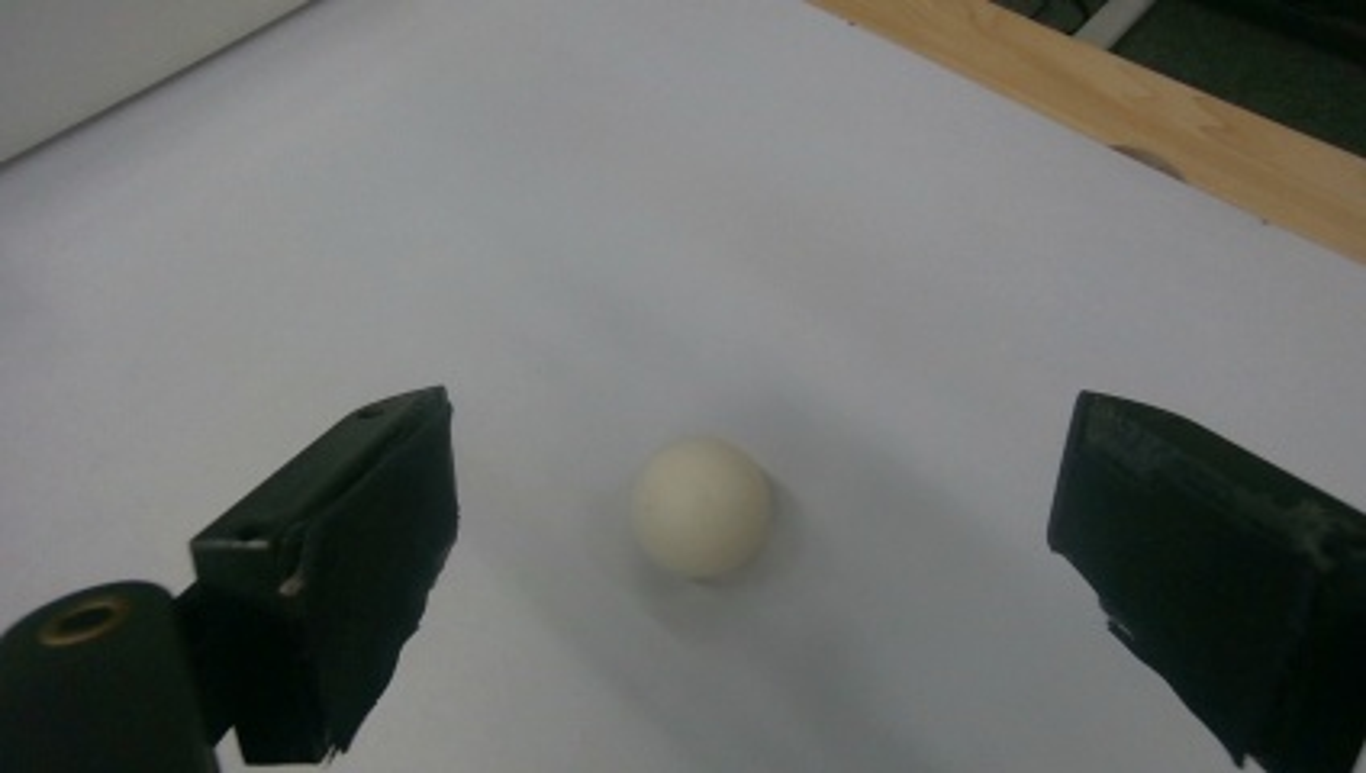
> the ball at (703, 510), width
A) 0.02 metres
B) 0.04 metres
B
> Estimate the distance from the camera to the ball at (703, 510).
A) 0.19 metres
B) 0.35 metres
A
